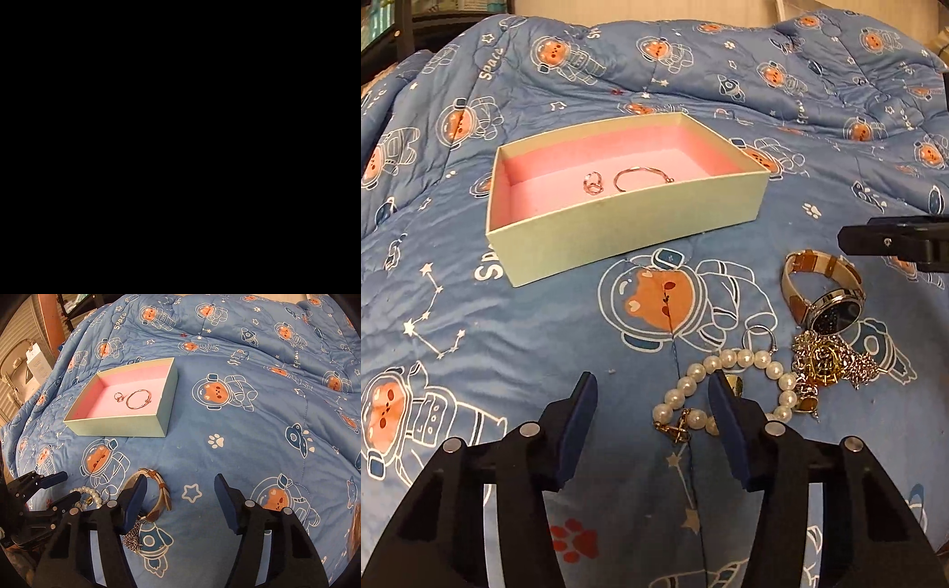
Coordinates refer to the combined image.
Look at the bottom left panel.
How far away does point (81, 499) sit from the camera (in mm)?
155

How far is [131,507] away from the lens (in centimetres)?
7.6

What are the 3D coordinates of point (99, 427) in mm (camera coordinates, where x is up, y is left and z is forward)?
(20, 125, 190)

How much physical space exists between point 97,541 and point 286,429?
305mm

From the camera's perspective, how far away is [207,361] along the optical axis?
0.836ft

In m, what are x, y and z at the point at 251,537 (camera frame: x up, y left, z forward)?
(-0.046, -0.034, 0.047)

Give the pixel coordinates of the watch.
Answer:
(158, 493)

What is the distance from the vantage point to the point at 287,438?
157 mm

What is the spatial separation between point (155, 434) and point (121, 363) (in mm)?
345

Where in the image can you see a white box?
[37, 362]

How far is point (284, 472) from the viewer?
0.137 metres

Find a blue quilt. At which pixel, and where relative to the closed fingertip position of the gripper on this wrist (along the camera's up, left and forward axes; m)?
(236,434), offset (0.044, -0.076, 0.046)

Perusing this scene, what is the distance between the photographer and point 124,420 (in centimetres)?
17.0

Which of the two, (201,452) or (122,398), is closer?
(201,452)

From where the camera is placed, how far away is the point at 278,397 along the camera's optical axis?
18.1cm

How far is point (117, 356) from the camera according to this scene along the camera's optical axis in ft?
1.194

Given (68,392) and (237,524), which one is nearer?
(237,524)

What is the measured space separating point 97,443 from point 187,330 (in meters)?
0.415

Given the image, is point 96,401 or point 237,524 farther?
point 96,401

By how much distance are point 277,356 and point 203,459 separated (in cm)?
38.1
